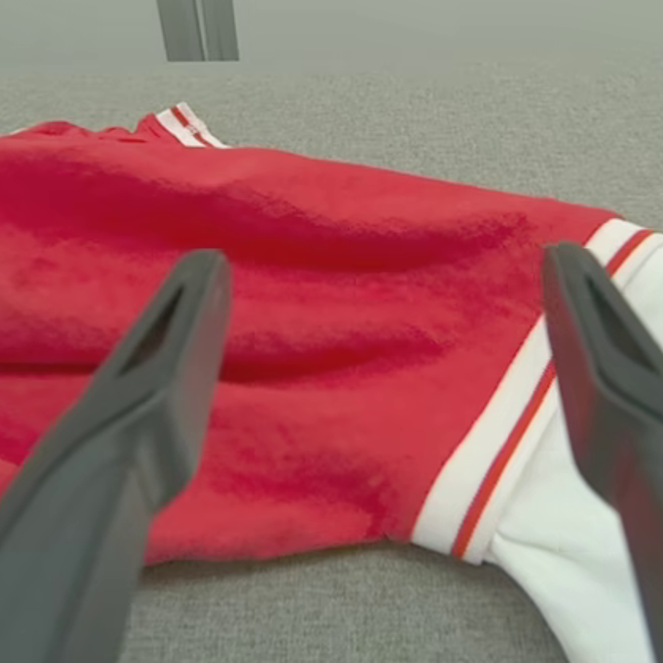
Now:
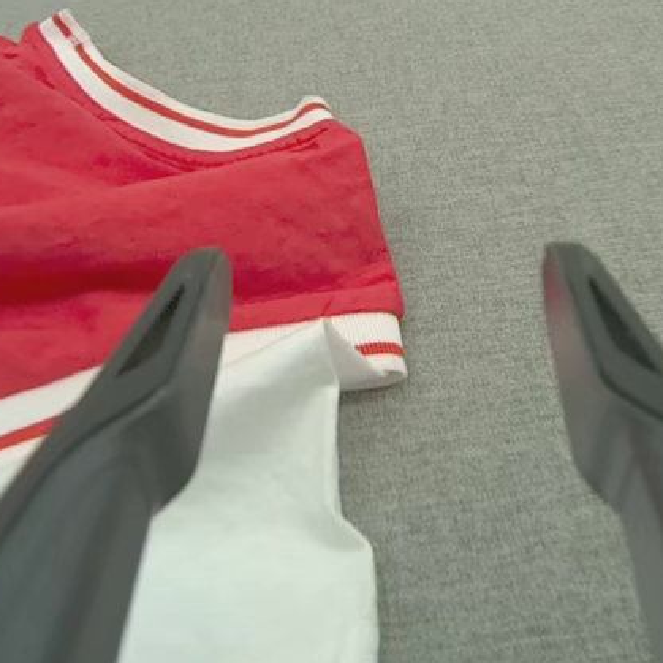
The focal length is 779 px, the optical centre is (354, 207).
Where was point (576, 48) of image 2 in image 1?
[630, 189]
